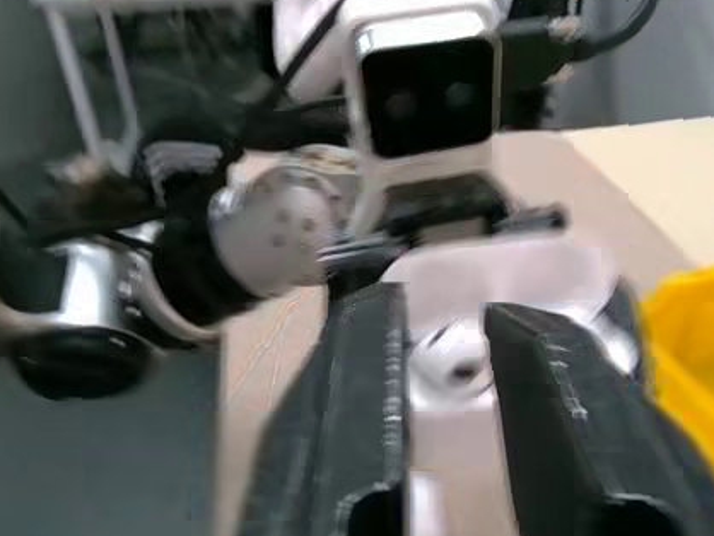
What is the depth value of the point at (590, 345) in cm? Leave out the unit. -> 7.6
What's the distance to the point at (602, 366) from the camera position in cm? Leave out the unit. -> 7.2
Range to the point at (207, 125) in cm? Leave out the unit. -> 31.0
